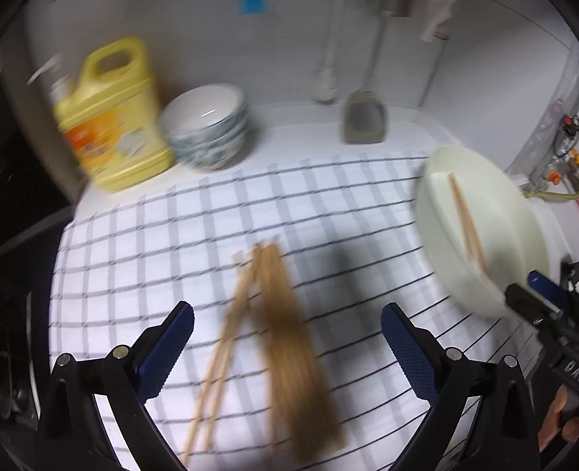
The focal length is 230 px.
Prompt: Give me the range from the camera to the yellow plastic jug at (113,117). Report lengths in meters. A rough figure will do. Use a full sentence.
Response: Judging by eye, the yellow plastic jug at (113,117) is 0.20 metres from the camera.

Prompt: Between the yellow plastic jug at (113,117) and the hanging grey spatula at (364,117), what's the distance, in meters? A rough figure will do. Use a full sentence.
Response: distance from the yellow plastic jug at (113,117) to the hanging grey spatula at (364,117) is roughly 0.38 metres

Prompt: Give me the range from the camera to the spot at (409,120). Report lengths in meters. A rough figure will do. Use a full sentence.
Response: The spot at (409,120) lies at roughly 0.47 metres from the camera.

